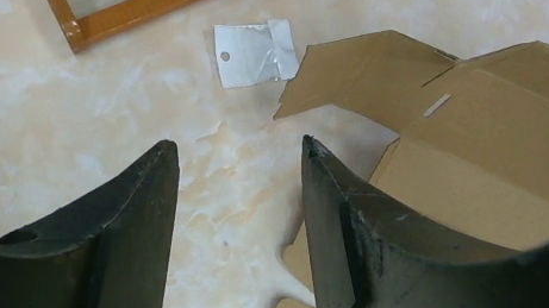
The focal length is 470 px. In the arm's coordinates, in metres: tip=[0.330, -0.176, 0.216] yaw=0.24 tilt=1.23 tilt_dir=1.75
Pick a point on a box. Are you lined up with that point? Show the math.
Box: at (499, 156)
Spot straight below the gripper: (191, 213)
Error right in the picture ~ 0.206 m
Error up in the picture ~ 0.036 m
Picture right, in the arm's axes = (cos(yaw), sin(yaw)) = (cos(0.24), sin(0.24)) = (0.971, 0.238)
Picture up, in the arm's axes = (-sin(yaw), cos(yaw)) = (-0.238, 0.971)
Move = error right * picture right + error up * picture up = 0.206 * (0.971, 0.238) + 0.036 * (-0.238, 0.971) = (0.191, 0.084) m
Target = tip + move = (0.330, -0.176) + (0.191, 0.084) = (0.521, -0.092) m
Length of the move = sqrt(0.191**2 + 0.084**2) = 0.209 m
Lined up (within 0.02 m)? 0.209 >= 0.02, so no
